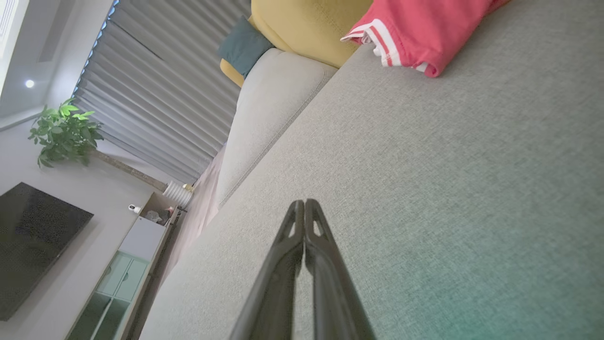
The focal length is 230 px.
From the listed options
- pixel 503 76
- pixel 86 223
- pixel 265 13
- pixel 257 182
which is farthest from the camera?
pixel 86 223

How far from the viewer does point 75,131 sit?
269.8 cm

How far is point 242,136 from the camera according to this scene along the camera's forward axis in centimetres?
78.2

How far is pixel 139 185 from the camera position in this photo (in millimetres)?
3262

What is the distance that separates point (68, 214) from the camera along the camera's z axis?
7.526ft

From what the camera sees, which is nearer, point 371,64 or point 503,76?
point 503,76

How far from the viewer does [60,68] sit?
2905 millimetres

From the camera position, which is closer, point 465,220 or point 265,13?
point 465,220

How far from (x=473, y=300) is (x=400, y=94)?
173mm

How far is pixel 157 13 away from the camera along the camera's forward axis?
9.410 feet

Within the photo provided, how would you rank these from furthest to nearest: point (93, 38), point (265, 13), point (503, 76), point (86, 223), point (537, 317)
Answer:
point (93, 38) > point (86, 223) > point (265, 13) > point (503, 76) > point (537, 317)

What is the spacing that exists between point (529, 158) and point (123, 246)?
2.89 m

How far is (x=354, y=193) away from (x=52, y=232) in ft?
10.10

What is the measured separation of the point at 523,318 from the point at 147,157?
4577mm

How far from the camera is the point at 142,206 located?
2964 mm

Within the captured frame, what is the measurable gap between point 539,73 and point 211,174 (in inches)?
136.82

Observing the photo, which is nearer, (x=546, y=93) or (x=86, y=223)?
(x=546, y=93)

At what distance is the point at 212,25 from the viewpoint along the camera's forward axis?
3032mm

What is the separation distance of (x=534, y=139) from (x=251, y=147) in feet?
2.09

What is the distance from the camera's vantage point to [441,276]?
0.406 ft

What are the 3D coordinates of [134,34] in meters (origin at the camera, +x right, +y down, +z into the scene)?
(-2.205, -2.022, 2.938)

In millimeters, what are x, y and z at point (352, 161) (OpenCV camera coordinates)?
(46, -25, 214)

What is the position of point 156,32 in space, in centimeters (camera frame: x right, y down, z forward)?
(-191.9, -205.7, 296.4)
